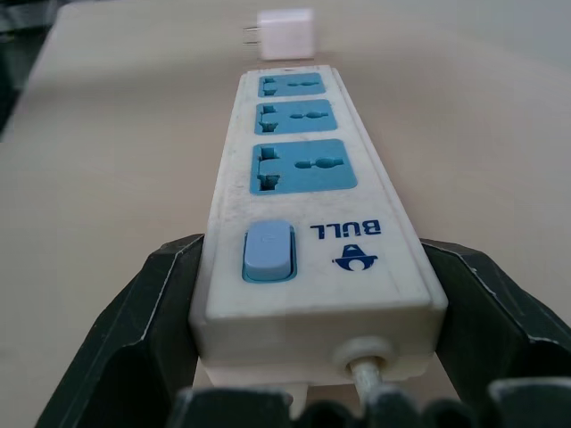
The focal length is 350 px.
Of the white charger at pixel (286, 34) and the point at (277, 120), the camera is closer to the point at (277, 120).
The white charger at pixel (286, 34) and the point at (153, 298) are 23.9 cm apart.
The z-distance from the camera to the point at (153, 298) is 6.4 cm.
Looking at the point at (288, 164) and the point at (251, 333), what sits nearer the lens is the point at (251, 333).
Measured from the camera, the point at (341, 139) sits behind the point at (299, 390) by 4.7 cm.
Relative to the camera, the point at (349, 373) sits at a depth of 7.7 cm.
